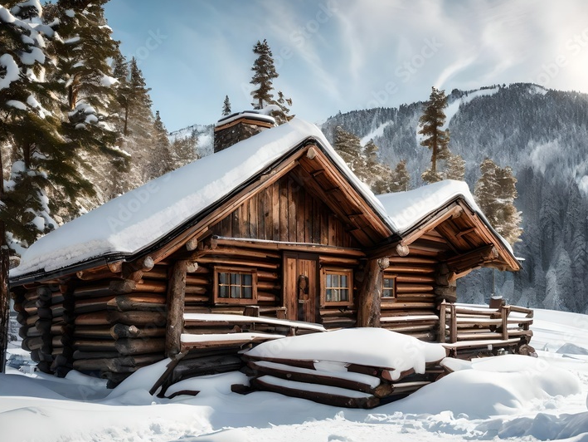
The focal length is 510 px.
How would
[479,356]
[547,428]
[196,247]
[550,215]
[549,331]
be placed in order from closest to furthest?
1. [547,428]
2. [196,247]
3. [479,356]
4. [549,331]
5. [550,215]

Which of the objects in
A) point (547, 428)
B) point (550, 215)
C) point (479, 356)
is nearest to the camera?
point (547, 428)

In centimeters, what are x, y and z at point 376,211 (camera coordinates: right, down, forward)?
(198, -23, 1197)

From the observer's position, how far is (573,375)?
10069 millimetres

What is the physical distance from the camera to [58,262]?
34.9 feet

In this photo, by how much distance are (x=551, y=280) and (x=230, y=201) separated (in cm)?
6892

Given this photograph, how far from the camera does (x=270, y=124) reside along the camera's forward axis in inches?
619

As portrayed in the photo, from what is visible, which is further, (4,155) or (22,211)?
(4,155)

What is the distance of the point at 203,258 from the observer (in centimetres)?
1150

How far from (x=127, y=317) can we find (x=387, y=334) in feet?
16.5

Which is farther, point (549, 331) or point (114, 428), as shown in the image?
point (549, 331)

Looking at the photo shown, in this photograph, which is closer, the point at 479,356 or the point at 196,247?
the point at 196,247

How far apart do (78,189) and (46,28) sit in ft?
13.4

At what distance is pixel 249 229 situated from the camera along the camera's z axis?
11.7 metres

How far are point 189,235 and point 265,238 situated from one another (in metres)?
2.52

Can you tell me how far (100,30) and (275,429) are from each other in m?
17.9

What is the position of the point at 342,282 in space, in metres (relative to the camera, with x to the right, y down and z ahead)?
(1.30, 1.66, 13.54)

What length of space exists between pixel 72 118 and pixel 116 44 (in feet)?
20.3

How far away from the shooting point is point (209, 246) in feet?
34.0

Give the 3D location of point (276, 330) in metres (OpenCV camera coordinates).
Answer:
(-0.38, 2.45, 11.48)

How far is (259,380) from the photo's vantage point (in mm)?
10078

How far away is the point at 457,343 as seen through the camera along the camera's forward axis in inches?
535

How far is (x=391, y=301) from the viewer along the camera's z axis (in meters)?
14.3
